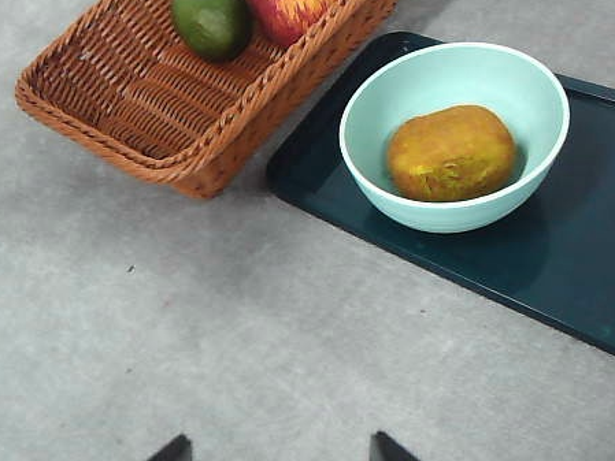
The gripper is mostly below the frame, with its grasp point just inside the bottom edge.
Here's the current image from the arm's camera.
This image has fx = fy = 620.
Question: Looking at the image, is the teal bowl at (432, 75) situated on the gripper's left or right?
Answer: It's right for the teal bowl.

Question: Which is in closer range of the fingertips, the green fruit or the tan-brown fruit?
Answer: That's the tan-brown fruit.

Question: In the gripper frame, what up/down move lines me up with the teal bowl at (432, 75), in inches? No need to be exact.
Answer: The up/down offset of the teal bowl at (432, 75) from the tool axis, in the gripper's own frame, is 3 inches up.

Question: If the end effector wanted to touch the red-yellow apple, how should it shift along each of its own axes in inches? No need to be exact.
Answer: Move the gripper 0 inches right, 4 inches up and 14 inches forward.

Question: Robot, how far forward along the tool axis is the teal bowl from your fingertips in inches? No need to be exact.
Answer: 12 inches or so.

